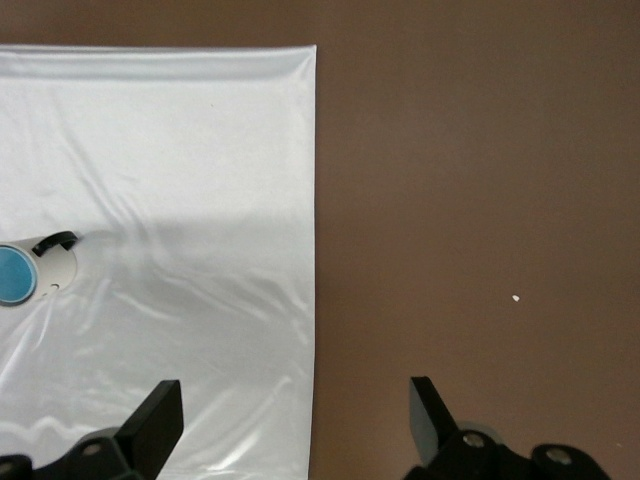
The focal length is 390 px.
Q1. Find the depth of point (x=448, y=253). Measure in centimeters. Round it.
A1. 57 centimeters

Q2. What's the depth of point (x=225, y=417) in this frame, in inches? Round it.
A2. 25 inches

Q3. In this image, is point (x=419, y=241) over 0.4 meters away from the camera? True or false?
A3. true

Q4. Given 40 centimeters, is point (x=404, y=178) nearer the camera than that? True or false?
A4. false

